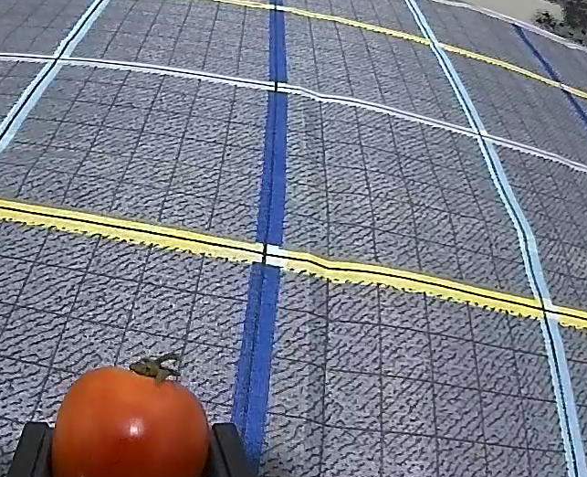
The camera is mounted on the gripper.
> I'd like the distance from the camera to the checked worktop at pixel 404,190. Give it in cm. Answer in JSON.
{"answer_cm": 21.5}
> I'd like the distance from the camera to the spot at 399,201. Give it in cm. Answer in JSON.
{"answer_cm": 21.0}
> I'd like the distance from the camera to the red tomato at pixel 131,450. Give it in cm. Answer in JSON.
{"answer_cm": 9.3}
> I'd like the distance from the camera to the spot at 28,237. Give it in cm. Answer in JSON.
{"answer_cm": 15.8}
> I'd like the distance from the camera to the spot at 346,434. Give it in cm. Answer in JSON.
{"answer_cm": 13.6}
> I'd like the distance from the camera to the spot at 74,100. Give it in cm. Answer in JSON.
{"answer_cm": 21.6}
